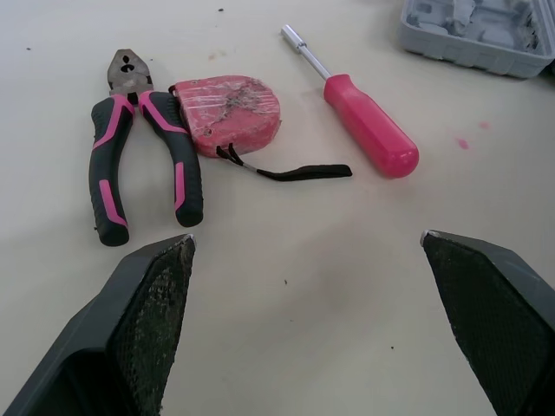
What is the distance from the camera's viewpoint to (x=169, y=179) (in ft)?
0.576

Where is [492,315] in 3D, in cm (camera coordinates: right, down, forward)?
(4.4, 2.2, 7.1)

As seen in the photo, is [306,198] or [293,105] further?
[293,105]

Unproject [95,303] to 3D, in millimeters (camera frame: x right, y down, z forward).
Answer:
(-34, 18, 63)

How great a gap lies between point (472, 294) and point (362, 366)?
0.065 m

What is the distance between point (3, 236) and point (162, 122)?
9.2cm

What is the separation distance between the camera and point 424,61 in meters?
0.265

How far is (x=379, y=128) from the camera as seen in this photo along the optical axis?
0.637 ft

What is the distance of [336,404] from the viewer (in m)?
0.120

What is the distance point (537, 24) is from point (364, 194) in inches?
9.86

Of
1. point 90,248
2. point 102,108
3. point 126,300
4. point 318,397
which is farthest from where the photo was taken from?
point 102,108

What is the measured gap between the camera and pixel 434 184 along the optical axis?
187 mm

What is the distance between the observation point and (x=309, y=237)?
162 mm

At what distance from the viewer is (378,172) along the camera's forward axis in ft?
0.625

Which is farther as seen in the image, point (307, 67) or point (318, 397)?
point (307, 67)

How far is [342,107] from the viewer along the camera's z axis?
0.213 metres

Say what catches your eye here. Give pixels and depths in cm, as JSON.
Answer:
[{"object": "tool case", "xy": [476, 34], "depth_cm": 27.7}]

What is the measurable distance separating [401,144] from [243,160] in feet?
0.286
